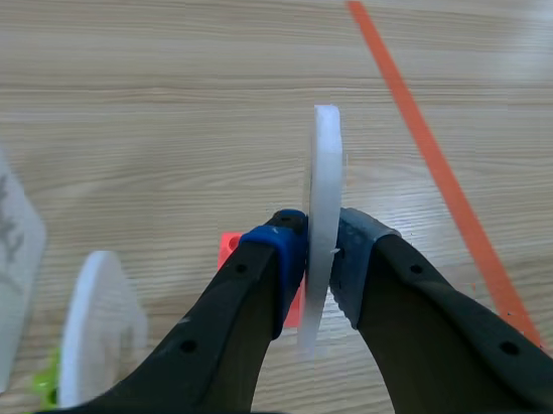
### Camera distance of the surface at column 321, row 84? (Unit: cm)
35.0

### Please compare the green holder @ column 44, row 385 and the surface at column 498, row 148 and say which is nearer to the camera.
green holder @ column 44, row 385

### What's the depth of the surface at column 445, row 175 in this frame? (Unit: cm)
31.0

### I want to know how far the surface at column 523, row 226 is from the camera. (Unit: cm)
29.4

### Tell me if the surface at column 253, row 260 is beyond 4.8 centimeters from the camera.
yes

